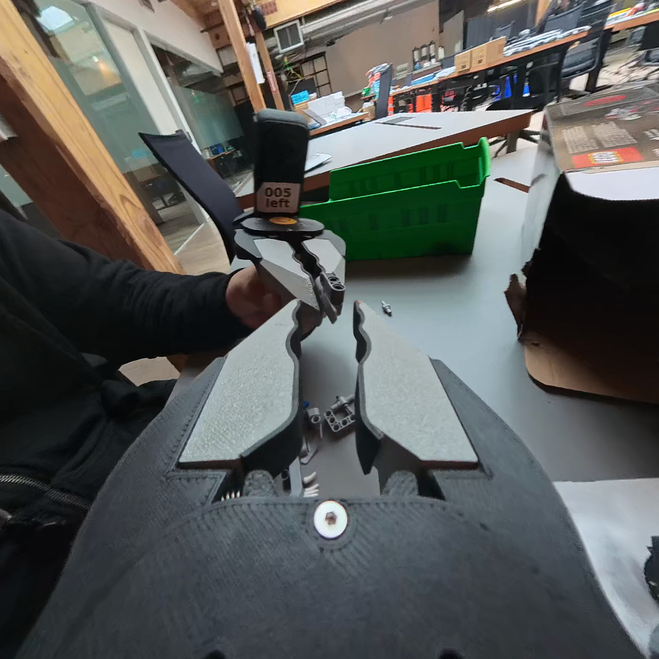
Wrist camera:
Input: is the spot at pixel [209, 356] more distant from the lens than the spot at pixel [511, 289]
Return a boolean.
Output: True
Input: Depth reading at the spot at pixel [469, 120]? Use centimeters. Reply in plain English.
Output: 77 cm from the camera.
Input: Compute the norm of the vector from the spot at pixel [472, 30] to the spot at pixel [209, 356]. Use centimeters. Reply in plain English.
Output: They're about 701 cm apart.
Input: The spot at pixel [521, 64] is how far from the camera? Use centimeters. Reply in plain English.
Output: That's 229 cm.
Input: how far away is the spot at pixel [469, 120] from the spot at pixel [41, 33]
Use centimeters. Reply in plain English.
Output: The distance is about 411 cm.
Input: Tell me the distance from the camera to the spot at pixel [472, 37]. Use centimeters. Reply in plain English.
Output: Approximately 462 cm.
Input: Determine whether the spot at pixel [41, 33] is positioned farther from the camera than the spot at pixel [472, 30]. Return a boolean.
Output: False
